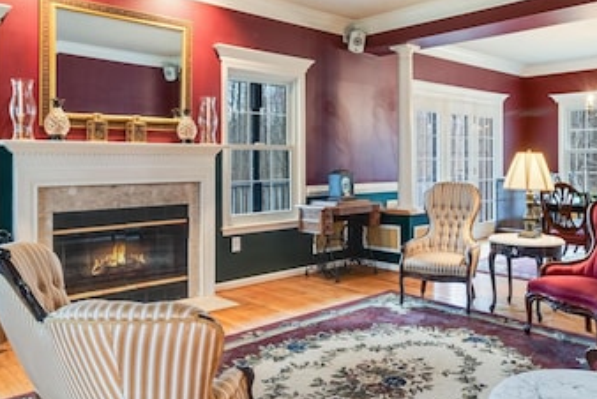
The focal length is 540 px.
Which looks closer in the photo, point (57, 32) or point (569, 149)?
point (57, 32)

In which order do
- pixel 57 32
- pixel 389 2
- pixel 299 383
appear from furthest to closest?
pixel 389 2 → pixel 57 32 → pixel 299 383

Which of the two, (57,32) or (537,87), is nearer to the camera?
(57,32)

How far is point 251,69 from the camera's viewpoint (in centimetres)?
531

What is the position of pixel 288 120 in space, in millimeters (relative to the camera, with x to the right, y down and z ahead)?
(-95, -858, 5749)

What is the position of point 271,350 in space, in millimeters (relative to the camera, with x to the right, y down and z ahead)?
(-172, 984, 3617)

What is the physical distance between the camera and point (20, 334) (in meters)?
1.97

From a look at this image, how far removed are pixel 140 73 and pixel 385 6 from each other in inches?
106

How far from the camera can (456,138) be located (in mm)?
8080

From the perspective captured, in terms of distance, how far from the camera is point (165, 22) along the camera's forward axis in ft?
15.3

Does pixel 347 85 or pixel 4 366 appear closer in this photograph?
pixel 4 366

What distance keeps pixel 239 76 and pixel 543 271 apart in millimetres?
3284

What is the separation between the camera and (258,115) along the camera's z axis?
553 cm

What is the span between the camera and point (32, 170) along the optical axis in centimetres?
397

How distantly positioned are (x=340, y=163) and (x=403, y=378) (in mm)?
3376

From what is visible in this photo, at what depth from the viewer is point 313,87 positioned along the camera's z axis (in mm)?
5886

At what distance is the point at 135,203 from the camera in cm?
457

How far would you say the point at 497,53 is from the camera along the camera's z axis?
26.2ft

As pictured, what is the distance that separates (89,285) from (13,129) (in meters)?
1.33

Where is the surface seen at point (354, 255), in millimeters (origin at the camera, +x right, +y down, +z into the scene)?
(672, 646, 6396)

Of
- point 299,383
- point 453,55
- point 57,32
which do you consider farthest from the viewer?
point 453,55

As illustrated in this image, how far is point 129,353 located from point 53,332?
0.25 metres

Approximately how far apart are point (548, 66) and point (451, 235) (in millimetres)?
5351
